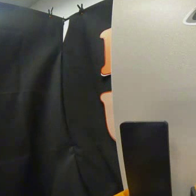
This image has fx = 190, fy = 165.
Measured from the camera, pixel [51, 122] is 41 inches away.
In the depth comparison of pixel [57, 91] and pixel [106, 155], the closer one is pixel [106, 155].
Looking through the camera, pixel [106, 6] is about 38 inches away.
